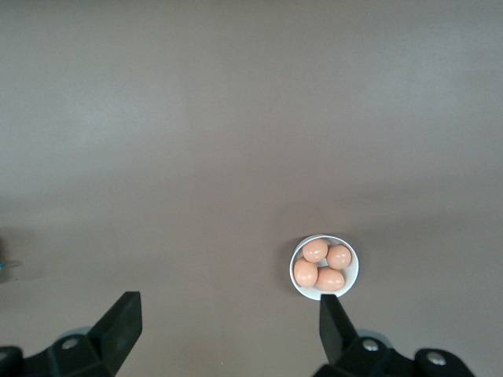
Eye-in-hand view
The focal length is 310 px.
1. remaining end effector advance to the orange-brown egg at pixel (331,279)? (Unit: centimetres)
About 34.3 cm, forward only.
2. Operator check: the orange-brown egg at pixel (331,279) left or right of TCP?
Right, judging by the image.
